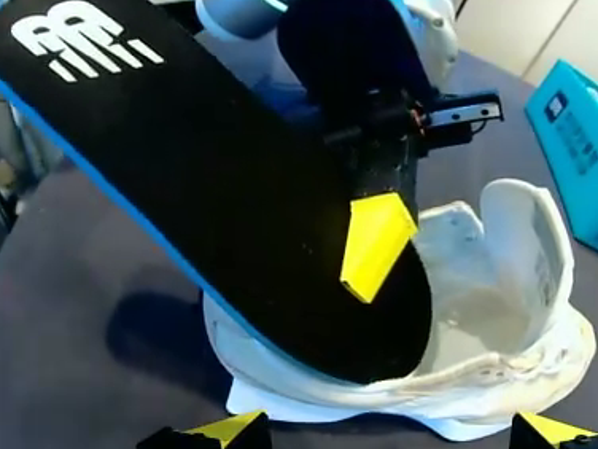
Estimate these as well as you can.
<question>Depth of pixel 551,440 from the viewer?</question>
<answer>53 millimeters</answer>
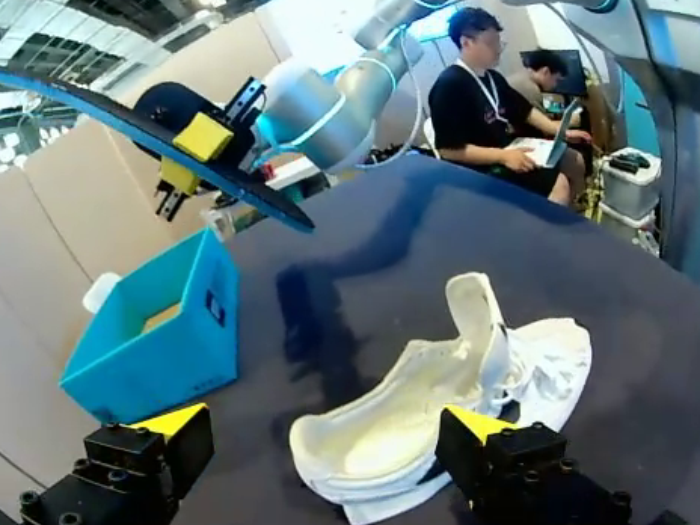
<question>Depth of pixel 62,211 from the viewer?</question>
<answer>1627 millimeters</answer>
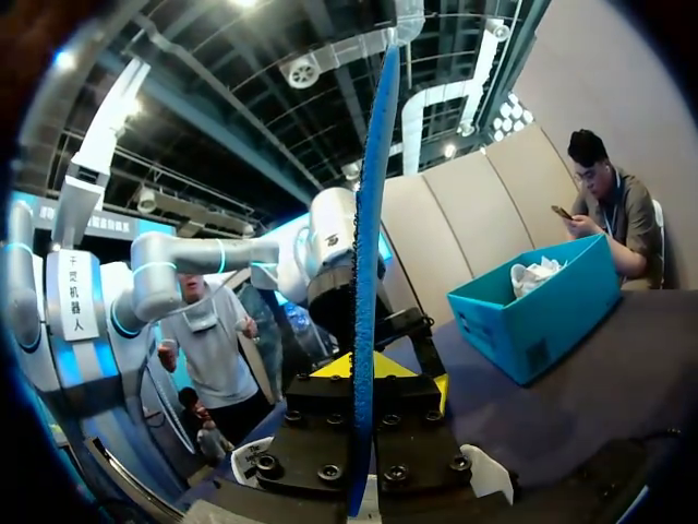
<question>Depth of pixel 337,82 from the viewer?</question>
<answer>3480 millimeters</answer>
